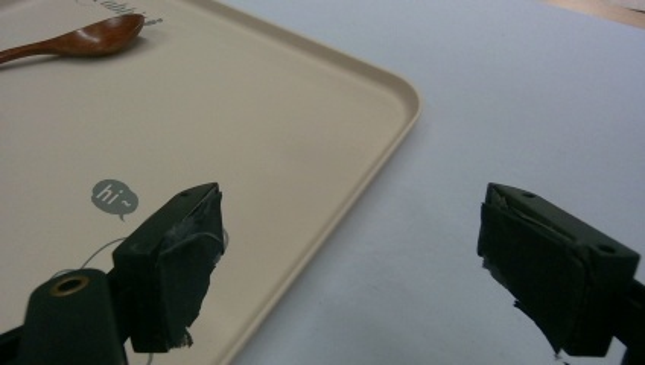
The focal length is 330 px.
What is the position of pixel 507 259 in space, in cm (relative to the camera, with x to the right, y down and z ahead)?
(4.7, 2.0, 8.4)

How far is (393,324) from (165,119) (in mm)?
191

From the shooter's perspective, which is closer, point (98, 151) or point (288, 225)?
point (288, 225)

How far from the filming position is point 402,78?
0.778 ft

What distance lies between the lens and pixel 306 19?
0.311m

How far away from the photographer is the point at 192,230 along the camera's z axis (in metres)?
0.079

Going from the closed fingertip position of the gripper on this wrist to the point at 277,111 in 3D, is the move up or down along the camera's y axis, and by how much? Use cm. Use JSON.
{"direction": "up", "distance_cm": 5.6}

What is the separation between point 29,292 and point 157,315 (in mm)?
141

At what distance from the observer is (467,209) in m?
0.193

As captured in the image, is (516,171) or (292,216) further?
(516,171)

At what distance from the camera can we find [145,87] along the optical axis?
0.799ft

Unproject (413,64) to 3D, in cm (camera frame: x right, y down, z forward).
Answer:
(7.5, -9.7, 27.2)

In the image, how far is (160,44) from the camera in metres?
0.275

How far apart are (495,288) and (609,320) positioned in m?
0.109

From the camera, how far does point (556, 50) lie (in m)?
0.289

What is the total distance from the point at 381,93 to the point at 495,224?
6.79 inches

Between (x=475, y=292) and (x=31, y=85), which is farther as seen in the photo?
(x=31, y=85)

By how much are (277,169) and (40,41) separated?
0.808 feet

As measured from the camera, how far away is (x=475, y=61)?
277 millimetres

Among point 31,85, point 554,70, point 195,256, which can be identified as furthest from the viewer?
point 554,70

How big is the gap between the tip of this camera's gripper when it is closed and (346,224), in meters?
0.075

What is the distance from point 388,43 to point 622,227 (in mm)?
213

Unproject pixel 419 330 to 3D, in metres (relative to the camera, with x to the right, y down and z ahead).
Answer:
(0.045, 0.070, 0.154)

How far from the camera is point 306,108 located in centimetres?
23.3

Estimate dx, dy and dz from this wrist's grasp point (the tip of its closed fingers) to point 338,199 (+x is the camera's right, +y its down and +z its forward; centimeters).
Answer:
(0.1, 0.4, 7.8)

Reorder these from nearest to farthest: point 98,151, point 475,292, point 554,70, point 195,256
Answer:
point 195,256 < point 475,292 < point 98,151 < point 554,70

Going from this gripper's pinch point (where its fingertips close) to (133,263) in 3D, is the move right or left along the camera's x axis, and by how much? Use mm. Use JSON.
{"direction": "left", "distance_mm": 45}
